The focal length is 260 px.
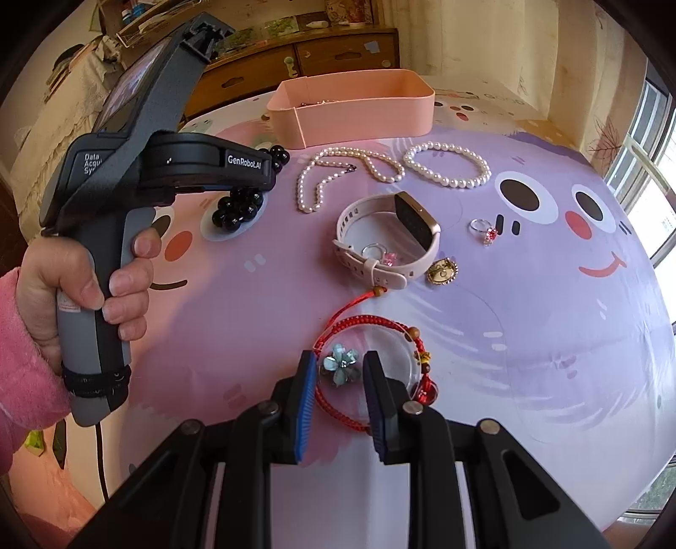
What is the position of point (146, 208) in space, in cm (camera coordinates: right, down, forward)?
(-9.8, -4.2, 9.9)

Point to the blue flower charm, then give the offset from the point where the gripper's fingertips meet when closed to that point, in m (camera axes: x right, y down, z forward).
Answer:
(340, 366), offset (0.000, 0.002, -0.001)

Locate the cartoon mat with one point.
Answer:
(528, 338)

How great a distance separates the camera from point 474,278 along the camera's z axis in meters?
0.145

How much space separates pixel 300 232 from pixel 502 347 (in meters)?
0.153

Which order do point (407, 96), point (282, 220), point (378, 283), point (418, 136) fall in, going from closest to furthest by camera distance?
point (378, 283), point (282, 220), point (418, 136), point (407, 96)

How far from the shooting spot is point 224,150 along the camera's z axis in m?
0.097

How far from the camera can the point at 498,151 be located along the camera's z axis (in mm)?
202

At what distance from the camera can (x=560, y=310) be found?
0.408 ft

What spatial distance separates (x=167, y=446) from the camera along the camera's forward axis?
4.9 cm

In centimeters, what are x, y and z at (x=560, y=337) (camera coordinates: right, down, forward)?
(13.9, 2.9, 11.7)

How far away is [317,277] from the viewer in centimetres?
16.1

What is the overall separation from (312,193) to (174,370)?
0.562ft

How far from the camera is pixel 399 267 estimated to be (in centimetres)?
13.1

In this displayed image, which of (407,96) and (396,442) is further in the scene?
(407,96)

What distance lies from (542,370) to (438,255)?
0.099m

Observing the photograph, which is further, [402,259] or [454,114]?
[454,114]

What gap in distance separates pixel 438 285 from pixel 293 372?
9.8 cm

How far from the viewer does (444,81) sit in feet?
1.028
